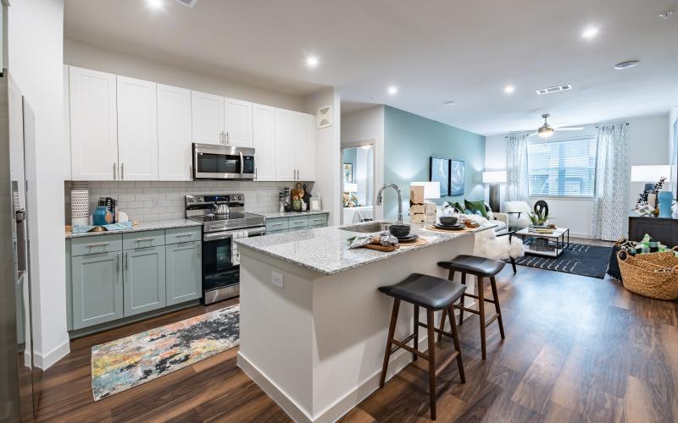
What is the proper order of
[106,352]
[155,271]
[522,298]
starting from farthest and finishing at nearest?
[522,298], [155,271], [106,352]

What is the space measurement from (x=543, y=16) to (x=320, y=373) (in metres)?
3.23

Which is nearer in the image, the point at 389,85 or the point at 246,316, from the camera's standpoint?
the point at 246,316

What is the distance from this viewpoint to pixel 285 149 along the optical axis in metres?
4.55

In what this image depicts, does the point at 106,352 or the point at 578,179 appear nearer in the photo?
the point at 106,352

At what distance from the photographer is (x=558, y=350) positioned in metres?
2.52

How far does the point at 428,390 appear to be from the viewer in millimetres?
2035

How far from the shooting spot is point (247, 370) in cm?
222

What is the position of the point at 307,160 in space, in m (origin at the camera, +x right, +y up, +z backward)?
(-0.48, 0.77, -4.82)

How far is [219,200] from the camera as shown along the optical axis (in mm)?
4125

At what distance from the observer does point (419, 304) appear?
1769 mm

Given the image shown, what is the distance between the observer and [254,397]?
2.00 m

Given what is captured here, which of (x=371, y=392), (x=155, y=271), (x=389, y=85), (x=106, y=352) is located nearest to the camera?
(x=371, y=392)

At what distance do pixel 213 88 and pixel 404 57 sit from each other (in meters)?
2.40

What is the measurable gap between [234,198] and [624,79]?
539 cm

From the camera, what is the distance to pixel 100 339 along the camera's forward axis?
8.93 feet

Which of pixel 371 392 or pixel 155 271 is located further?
pixel 155 271

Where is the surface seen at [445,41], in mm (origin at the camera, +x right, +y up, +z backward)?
(1044, 1676, -3145)

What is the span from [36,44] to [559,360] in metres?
4.40

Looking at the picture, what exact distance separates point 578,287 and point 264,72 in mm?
4765

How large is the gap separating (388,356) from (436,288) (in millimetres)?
529

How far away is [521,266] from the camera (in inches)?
199

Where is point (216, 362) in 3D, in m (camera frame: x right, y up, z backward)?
(-0.91, -1.12, -2.38)
